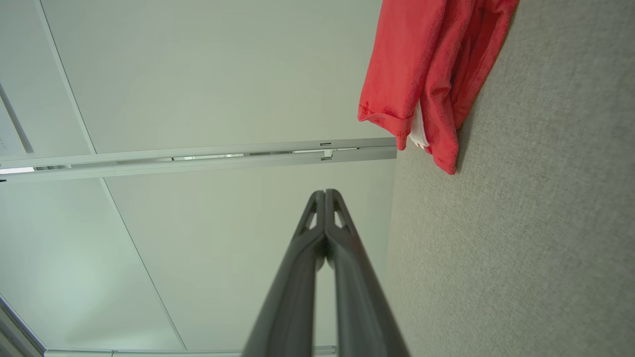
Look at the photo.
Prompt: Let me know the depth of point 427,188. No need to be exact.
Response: Approximately 24 cm

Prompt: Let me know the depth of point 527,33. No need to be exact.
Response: Approximately 12 cm

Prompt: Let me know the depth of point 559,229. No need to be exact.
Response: Approximately 12 cm

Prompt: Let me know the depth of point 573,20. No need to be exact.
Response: Approximately 10 cm

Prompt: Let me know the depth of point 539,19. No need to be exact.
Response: Approximately 12 cm

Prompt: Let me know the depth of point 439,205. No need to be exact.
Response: Approximately 22 cm

